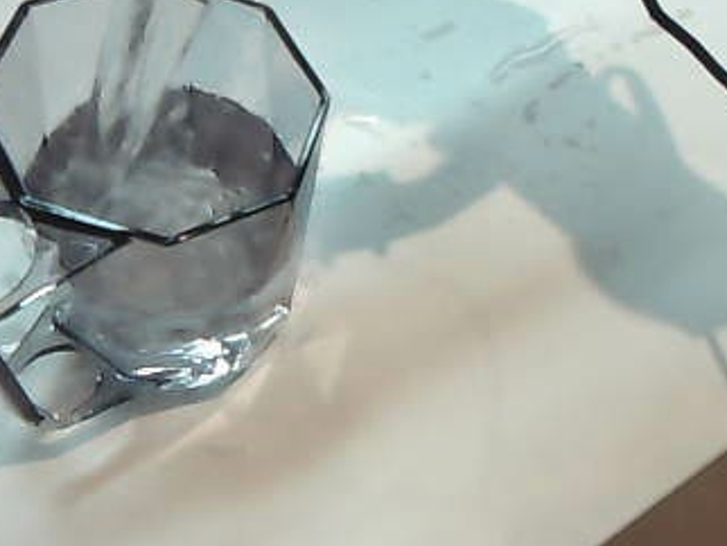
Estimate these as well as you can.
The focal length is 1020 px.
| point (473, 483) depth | 32 cm |
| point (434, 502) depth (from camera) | 31 cm |
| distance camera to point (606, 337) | 35 cm |
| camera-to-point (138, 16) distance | 27 cm |
